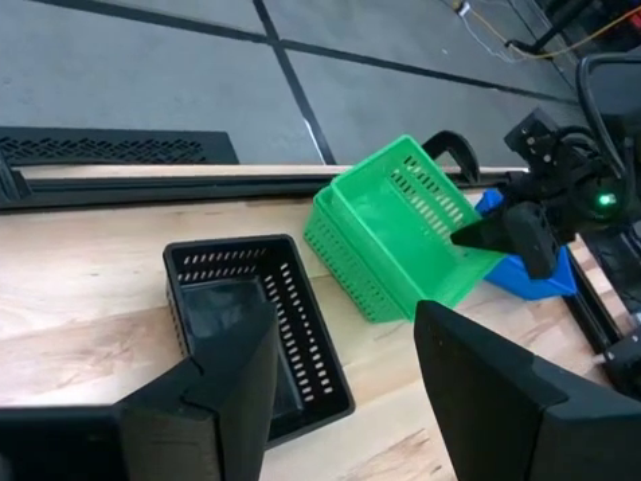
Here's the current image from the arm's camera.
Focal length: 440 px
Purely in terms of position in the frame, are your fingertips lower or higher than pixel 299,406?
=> higher
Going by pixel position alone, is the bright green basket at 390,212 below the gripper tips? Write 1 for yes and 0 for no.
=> 0
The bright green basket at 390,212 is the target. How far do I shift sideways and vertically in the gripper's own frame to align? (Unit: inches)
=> right 3.4 / down 3.2
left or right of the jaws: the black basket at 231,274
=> left
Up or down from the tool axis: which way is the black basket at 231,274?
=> down
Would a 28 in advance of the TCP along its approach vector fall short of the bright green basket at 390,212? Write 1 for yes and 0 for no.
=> 0
